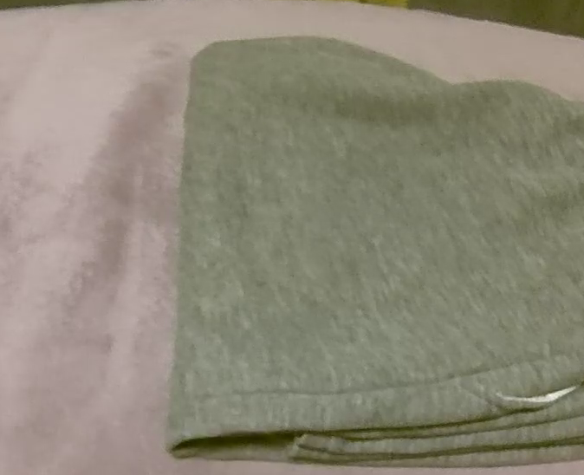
Q: Distance of pixel [232, 175] from camera < 200 millimetres? Answer yes or no.
A: no
Q: Distance from pixel [62, 224] to pixel [220, 16]?
A: ~269 millimetres
Q: Is pixel [62, 224] more than 700 millimetres from where the picture was taken? Answer yes or no.
A: no
Q: depth check: pixel [583, 94] vs pixel [159, 128], which is farther
A: pixel [583, 94]
